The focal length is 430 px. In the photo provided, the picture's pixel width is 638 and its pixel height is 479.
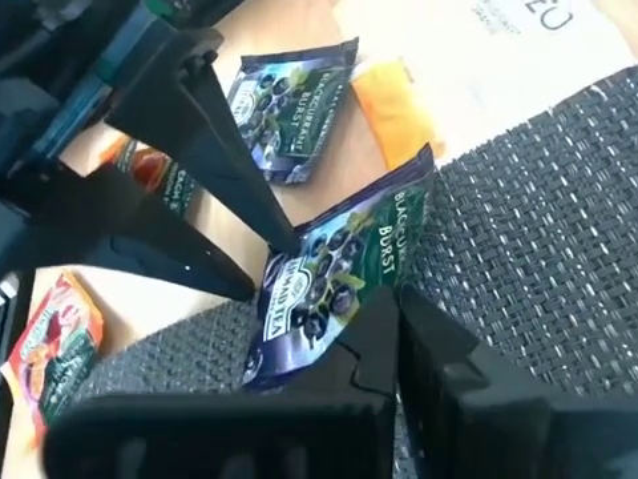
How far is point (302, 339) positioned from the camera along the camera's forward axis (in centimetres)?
13.5

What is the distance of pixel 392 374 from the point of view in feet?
0.206

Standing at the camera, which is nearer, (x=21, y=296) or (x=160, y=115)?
(x=160, y=115)

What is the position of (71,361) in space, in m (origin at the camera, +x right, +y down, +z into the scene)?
(-0.117, 0.058, 0.215)

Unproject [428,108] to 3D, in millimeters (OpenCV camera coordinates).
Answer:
(39, -46, 150)

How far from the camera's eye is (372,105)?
0.165 meters

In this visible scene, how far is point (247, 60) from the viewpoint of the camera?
0.733 ft

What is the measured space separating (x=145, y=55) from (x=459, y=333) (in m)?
0.105

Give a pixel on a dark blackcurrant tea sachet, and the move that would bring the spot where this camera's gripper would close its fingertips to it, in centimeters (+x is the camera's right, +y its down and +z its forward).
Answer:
(331, 272), offset (-1.6, -0.8, 3.2)

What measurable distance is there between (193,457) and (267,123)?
17.4 cm

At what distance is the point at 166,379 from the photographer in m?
0.179

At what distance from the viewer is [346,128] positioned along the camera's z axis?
0.563 ft

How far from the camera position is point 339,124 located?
0.572 feet

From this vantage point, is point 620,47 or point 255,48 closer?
point 620,47

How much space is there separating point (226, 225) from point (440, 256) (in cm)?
10.2

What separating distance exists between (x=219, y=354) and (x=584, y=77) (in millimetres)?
154

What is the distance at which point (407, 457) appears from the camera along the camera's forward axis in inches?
4.44

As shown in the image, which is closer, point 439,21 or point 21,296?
point 439,21
